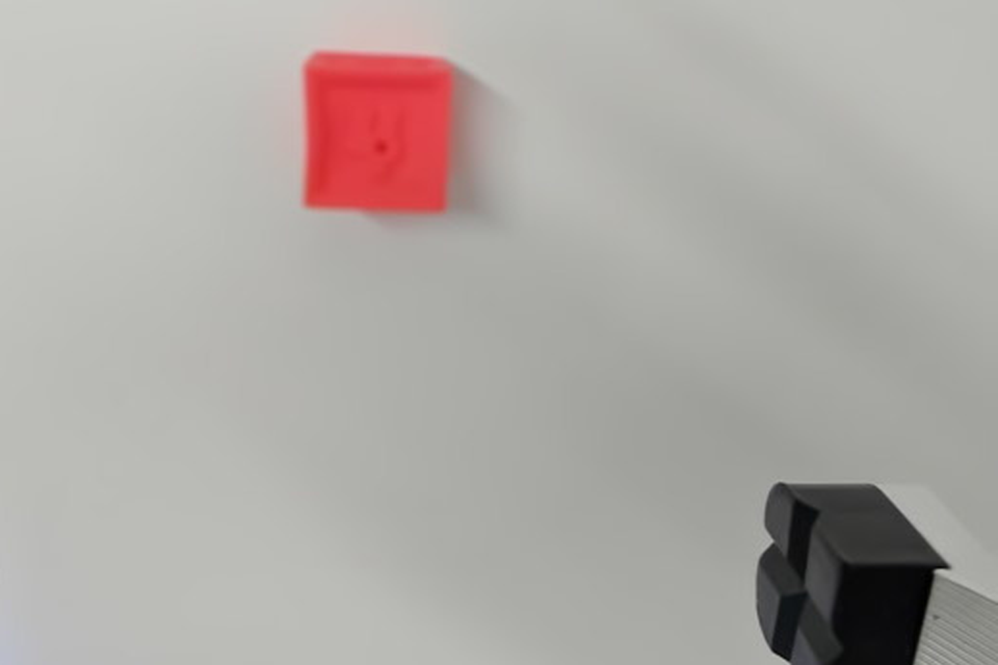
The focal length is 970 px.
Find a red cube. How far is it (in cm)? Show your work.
Location: (378, 108)
Opposite edges: (373, 208), (380, 56)
Size in pixels = sqrt((380 - 373)^2 + (208 - 56)^2) = 152 px
Real size ≈ 5.7 cm
Depth = focal length * real size / size in pixels = 970 * 5.7 / 152 = 36.4 cm
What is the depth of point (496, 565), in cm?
46.0
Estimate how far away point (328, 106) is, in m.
0.35
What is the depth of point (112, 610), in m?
0.47
